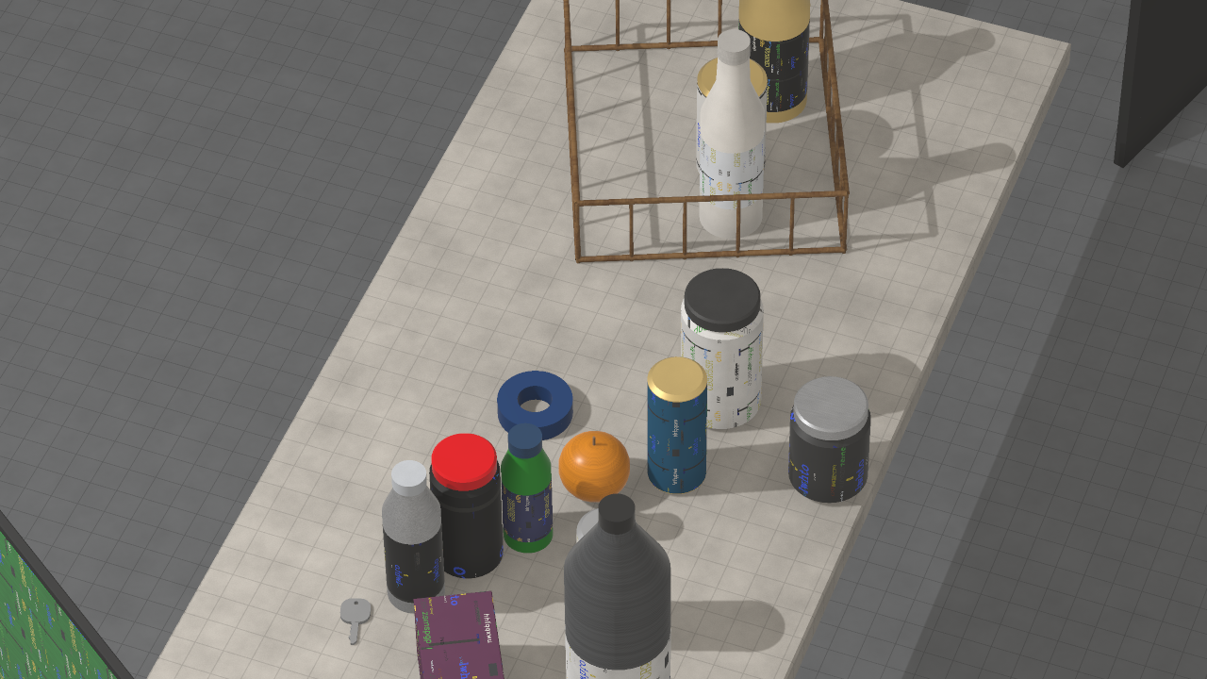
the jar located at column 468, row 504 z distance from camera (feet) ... 12.9
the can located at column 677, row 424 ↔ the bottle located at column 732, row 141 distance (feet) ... 1.1
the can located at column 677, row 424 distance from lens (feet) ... 13.1
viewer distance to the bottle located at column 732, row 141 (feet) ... 13.7
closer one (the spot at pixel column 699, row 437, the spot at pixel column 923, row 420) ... spot at pixel column 699, row 437
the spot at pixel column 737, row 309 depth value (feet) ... 13.2
